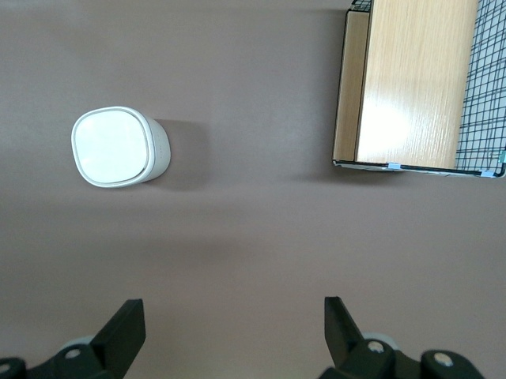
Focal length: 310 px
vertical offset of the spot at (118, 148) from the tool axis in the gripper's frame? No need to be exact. up: 8 cm
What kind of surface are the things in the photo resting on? They are on a plain, smooth, greyish-brown surface.
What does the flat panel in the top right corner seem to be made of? Light-coloured wood
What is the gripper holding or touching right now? The gripper isn't holding or touching anything.
